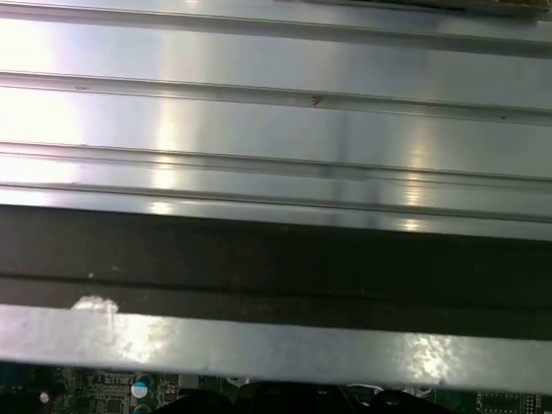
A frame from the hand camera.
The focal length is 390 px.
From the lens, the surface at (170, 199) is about 22.6 cm away.
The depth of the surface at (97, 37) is 22.4 cm.
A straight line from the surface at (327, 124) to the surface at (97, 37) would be 14.3 cm long.
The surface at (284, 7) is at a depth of 23.1 cm.
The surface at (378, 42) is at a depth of 23.2 cm.
